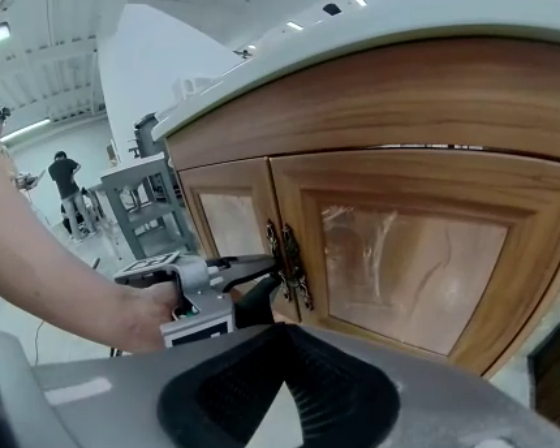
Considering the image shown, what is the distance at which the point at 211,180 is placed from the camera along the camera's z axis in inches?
12.35

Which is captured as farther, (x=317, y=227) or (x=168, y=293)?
(x=317, y=227)

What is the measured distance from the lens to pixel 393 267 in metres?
0.174

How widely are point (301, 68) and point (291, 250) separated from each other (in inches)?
7.61

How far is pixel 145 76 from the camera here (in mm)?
2376

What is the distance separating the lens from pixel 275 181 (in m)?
0.222

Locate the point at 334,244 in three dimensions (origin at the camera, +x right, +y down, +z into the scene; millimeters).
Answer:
(59, 22, 211)

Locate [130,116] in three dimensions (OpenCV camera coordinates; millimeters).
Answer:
(-1875, -1363, 1999)

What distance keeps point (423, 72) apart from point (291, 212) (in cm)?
17.8

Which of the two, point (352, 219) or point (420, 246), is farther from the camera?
point (352, 219)

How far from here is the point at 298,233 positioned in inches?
9.14

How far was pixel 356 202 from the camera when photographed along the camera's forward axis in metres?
0.173

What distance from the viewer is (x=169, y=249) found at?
120.7 cm

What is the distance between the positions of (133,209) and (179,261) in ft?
4.936

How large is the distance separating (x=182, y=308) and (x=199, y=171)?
24.1 cm

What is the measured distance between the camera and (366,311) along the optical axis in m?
0.221

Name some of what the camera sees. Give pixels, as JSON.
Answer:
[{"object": "metal frame table", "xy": [142, 209]}]
